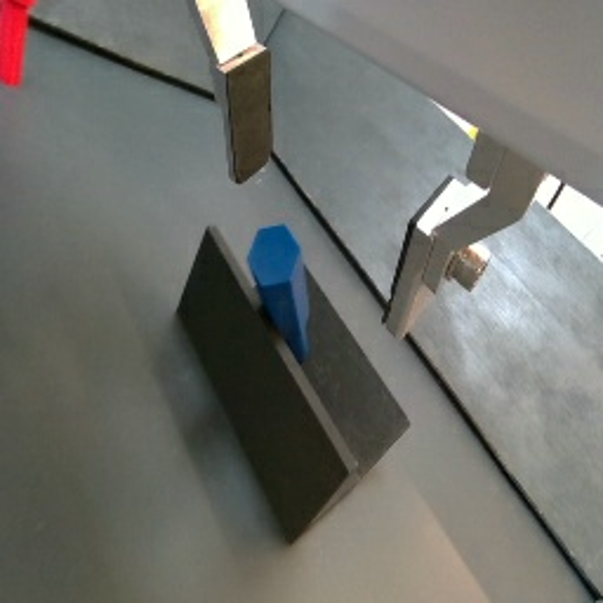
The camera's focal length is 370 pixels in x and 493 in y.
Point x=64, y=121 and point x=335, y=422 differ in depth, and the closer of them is point x=335, y=422.
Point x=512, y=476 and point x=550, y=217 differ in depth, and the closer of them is point x=512, y=476.
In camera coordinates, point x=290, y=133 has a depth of 48 cm.
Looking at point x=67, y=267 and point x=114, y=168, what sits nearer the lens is point x=67, y=267.
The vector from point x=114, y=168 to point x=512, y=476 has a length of 38 cm.
